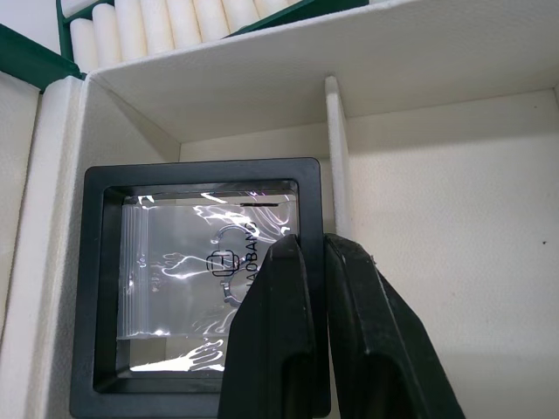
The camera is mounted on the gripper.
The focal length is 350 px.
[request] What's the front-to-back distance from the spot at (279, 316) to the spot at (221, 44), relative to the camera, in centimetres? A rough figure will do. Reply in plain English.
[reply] The depth of the spot at (221, 44) minus the depth of the spot at (279, 316) comes out to 4 cm.
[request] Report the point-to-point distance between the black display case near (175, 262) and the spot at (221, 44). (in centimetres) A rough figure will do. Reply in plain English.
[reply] distance from the black display case near (175, 262) to the spot at (221, 44) is roughly 7 cm
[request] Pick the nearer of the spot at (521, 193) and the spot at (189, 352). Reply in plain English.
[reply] The spot at (521, 193) and the spot at (189, 352) differ in depth, and the closer of them is the spot at (189, 352).
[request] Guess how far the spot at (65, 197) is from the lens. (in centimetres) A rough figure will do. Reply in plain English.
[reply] The spot at (65, 197) appears at a camera distance of 10 cm.
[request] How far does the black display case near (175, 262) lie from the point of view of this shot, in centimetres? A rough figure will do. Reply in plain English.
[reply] The estimated depth of the black display case near (175, 262) from the camera is 10 cm.
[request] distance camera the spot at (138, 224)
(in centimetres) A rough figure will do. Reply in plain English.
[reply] The depth of the spot at (138, 224) is 10 cm.
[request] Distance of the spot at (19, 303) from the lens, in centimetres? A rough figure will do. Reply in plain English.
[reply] The spot at (19, 303) is at a depth of 10 cm.
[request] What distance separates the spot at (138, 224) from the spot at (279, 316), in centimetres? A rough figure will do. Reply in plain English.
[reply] The spot at (138, 224) and the spot at (279, 316) sit about 6 cm from each other.
